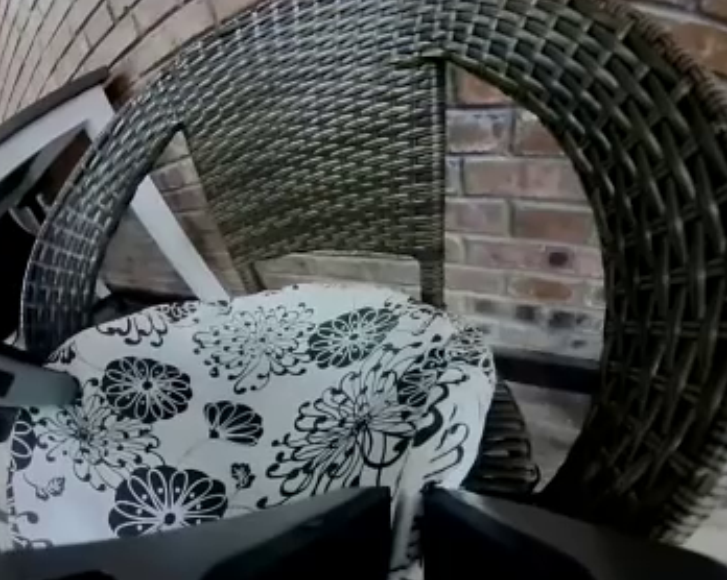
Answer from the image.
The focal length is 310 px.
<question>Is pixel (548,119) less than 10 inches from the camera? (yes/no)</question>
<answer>yes</answer>
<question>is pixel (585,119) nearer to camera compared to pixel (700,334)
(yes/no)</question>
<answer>no</answer>
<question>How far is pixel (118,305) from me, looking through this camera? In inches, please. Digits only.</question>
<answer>58.1</answer>
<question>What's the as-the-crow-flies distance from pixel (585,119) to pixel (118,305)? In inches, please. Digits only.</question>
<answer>76.3</answer>
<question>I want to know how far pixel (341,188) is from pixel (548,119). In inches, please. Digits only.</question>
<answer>7.9</answer>
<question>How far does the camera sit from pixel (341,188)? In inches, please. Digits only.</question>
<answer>12.2</answer>
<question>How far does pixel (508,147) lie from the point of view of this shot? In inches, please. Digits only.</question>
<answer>13.4</answer>
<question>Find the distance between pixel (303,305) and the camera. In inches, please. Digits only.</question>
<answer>13.6</answer>
